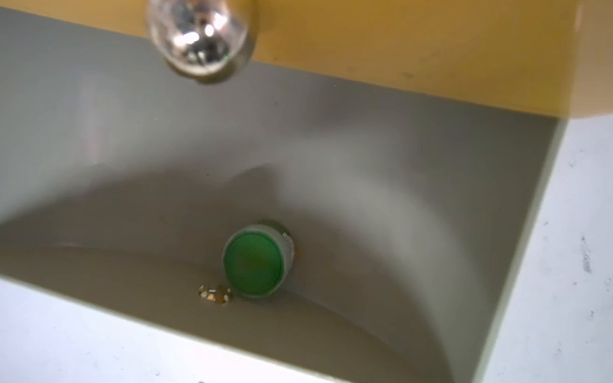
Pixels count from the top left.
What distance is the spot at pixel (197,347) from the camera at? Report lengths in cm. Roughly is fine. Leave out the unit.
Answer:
21
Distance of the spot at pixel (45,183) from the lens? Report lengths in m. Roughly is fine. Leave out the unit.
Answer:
0.14
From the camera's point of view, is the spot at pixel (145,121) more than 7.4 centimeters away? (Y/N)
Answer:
Y
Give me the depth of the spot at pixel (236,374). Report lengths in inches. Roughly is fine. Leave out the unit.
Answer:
8
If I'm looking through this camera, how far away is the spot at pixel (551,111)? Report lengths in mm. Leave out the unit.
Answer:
103
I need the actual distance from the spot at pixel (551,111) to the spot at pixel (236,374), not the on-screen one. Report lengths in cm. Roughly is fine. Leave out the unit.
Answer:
21
